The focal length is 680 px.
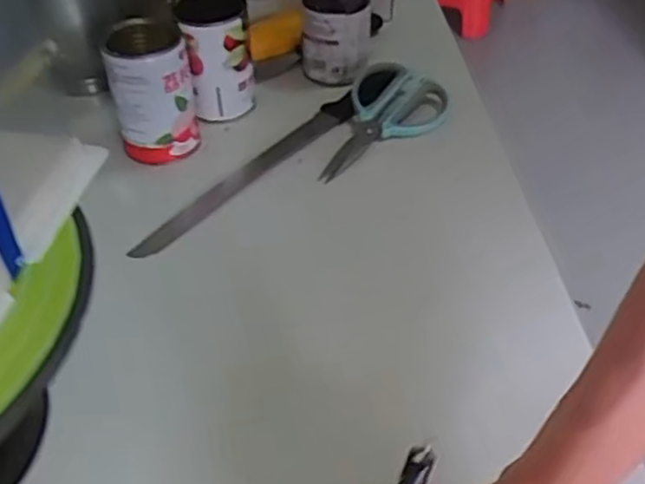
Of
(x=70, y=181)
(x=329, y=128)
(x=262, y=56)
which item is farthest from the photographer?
(x=262, y=56)

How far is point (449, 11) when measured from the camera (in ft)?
8.190

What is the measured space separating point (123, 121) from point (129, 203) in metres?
0.079

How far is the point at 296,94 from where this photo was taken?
73.7 cm

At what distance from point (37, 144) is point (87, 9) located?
29.3 centimetres

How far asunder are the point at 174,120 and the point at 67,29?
16.3 cm

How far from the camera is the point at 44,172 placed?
1.442ft

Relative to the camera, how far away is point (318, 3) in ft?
2.195

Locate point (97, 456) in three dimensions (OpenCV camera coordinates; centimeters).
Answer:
(-15.1, 14.4, 45.7)

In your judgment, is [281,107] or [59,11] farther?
[281,107]

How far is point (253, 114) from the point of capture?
2.300ft

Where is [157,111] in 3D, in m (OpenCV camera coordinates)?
(-0.146, -0.115, 0.601)

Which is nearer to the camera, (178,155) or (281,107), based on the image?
(178,155)

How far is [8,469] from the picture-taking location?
0.406 metres

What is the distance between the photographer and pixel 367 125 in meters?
0.670

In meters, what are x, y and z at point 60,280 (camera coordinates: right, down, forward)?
(-0.136, 0.020, 0.355)

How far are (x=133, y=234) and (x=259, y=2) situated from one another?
0.332 meters

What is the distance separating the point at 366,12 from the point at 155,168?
0.273 meters

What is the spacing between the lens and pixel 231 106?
2.259 ft

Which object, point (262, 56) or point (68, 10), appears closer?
point (68, 10)

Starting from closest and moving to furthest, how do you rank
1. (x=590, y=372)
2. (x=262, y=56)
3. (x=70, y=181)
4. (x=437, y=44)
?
(x=590, y=372)
(x=70, y=181)
(x=262, y=56)
(x=437, y=44)

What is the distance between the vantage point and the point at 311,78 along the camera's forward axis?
75.3 centimetres

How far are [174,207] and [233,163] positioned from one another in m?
0.072
